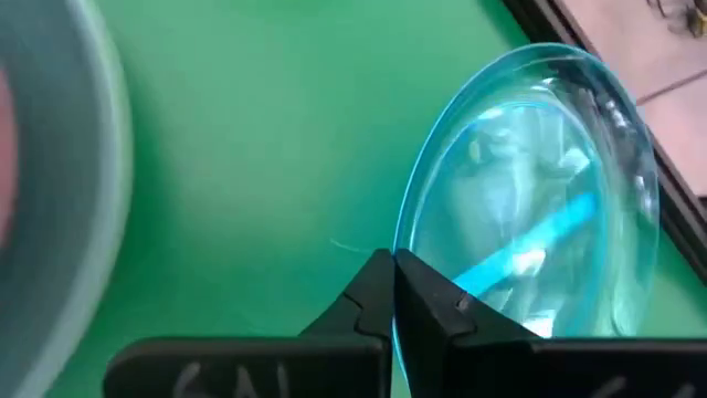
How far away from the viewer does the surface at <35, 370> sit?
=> 10.6 cm
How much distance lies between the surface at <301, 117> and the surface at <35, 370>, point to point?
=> 13.6 cm
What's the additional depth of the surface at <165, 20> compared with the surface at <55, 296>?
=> 5.6 cm
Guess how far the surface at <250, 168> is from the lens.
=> 16.9 cm
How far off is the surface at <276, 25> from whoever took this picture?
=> 18.1 cm
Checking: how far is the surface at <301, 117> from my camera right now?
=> 18.0 cm
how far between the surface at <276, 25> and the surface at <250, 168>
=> 7.5 cm
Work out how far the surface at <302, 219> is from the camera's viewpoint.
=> 17.4 cm
